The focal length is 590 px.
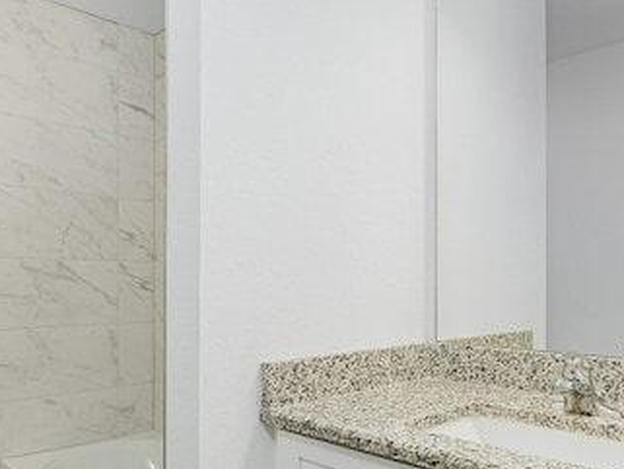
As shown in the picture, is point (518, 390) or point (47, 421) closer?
point (518, 390)

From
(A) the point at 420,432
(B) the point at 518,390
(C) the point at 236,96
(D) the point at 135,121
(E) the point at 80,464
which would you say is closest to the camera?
(A) the point at 420,432

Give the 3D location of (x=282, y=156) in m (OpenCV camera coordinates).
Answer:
(-0.07, -0.18, 1.40)

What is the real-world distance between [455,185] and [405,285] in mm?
324

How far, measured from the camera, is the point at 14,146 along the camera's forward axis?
259cm

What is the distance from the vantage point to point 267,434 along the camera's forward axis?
1335mm

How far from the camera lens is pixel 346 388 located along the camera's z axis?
4.82ft

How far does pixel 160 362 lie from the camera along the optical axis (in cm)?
302

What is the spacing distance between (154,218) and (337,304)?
1828 mm

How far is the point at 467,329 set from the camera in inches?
66.4

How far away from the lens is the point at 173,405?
50.4 inches

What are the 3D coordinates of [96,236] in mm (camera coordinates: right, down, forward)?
(-1039, 16, 2849)

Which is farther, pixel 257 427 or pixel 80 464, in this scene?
pixel 80 464

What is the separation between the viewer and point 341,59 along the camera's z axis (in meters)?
1.55

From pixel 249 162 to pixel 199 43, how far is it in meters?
0.26

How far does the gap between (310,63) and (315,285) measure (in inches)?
21.1

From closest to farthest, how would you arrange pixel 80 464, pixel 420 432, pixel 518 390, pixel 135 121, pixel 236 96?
pixel 420 432 < pixel 236 96 < pixel 518 390 < pixel 80 464 < pixel 135 121

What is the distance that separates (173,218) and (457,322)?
87cm

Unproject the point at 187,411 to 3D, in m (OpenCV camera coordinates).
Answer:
(-0.27, 0.38, 1.24)

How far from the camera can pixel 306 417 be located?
1.22 meters

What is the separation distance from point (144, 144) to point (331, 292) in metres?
1.91

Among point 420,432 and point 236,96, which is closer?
point 420,432

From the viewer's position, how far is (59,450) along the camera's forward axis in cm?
257
